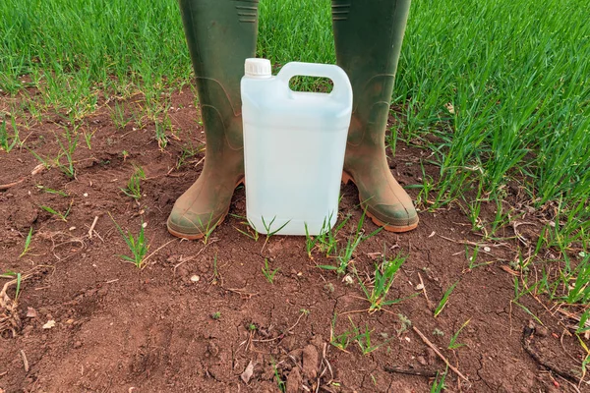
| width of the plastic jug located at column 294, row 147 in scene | 15.6 centimetres. |
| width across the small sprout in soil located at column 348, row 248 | 5.2 centimetres. |
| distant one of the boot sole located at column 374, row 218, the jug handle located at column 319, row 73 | The boot sole. |
